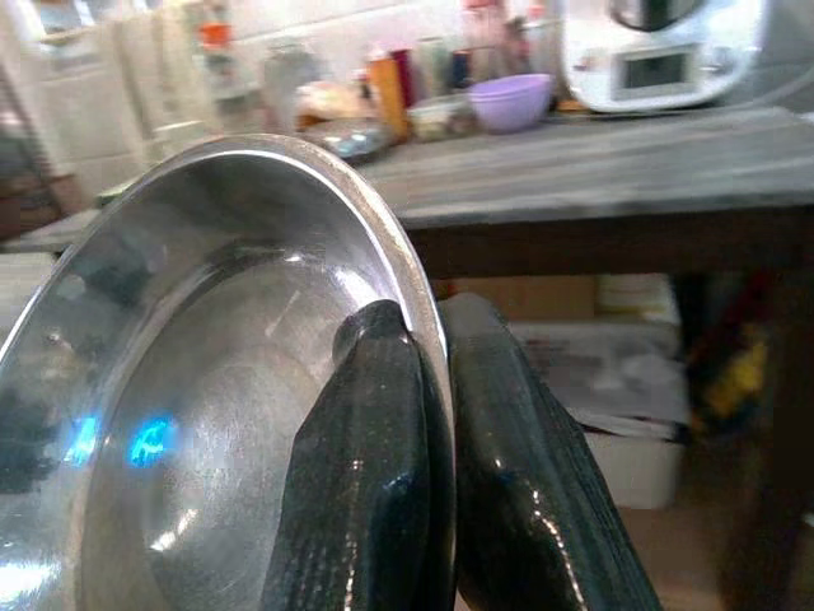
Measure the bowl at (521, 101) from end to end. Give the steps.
Actual size ≈ 12.5 cm
Edges: (476, 111), (549, 95)
Size in the image = √((549 - 476)² + (111 - 95)²) = 75 px
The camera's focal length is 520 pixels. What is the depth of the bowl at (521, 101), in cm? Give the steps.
Depth = focal length · actual size / size in the image = 520 · 12.5 / 75 = 86.7 cm
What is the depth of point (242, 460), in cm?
14.5
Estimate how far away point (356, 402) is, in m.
0.07
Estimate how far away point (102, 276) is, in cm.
16.4
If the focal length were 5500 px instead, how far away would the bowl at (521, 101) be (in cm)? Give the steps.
Depth = focal length · actual size / size in the image = 5500 · 12.5 / 75 = 916.7 cm
